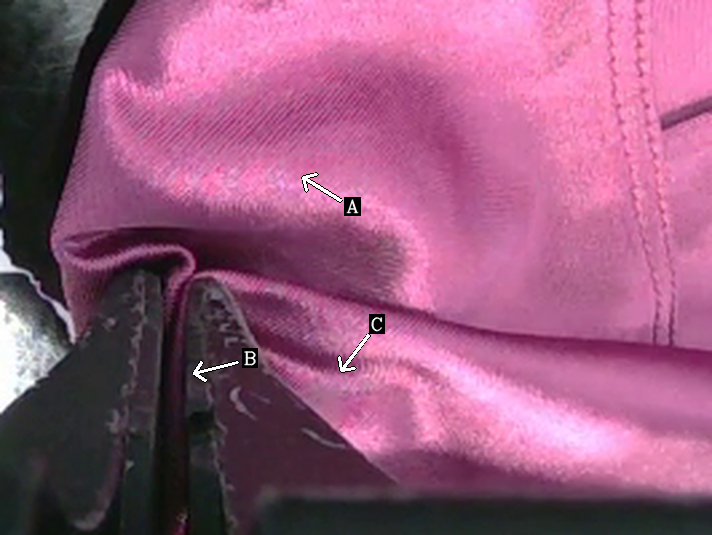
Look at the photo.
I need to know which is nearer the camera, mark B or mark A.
mark B
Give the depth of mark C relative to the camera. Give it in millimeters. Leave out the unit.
161
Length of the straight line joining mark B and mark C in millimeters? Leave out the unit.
47
